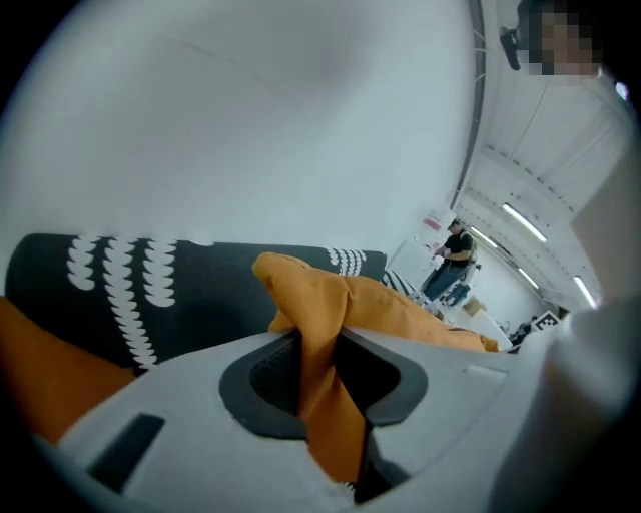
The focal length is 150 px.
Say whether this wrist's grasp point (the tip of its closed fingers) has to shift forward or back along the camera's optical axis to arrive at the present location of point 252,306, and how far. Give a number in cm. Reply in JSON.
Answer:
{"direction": "forward", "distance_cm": 19.7}

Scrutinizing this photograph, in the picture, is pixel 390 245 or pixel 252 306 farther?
pixel 390 245

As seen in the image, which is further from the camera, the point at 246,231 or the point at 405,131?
the point at 405,131

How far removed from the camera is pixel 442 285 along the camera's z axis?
219.9cm

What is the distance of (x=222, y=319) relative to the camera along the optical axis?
0.866 ft

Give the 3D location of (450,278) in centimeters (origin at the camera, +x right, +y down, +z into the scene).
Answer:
(222.3, 41.9, 210.0)

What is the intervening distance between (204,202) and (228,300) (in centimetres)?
19.1

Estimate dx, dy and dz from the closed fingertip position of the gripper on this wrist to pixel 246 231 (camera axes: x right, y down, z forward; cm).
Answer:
(-16.9, -10.1, 19.8)

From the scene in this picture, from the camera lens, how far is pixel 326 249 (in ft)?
1.683

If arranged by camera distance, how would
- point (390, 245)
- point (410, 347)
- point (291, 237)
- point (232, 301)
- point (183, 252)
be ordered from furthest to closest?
1. point (390, 245)
2. point (291, 237)
3. point (232, 301)
4. point (183, 252)
5. point (410, 347)

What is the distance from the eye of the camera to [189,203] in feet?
0.657

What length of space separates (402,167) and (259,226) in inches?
26.35

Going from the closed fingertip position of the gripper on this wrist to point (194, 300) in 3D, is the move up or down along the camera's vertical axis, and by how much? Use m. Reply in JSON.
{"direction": "down", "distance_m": 0.031}

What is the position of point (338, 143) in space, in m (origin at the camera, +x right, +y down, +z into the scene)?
(0.044, -0.275, 0.327)

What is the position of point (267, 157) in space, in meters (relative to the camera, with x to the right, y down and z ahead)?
(-0.100, -0.182, 0.250)

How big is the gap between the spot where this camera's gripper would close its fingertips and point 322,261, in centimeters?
37.0

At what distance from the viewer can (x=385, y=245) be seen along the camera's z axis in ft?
3.493

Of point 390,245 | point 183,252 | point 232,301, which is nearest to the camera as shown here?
point 183,252

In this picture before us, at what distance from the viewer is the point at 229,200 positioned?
24.9cm

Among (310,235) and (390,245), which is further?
(390,245)

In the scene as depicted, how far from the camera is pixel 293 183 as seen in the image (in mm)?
321

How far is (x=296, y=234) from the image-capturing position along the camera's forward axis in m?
0.419

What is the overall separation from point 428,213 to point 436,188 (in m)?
0.285

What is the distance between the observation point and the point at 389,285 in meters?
1.065

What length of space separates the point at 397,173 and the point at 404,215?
479 millimetres

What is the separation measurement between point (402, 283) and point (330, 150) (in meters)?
1.045

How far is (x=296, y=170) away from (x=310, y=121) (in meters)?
0.110
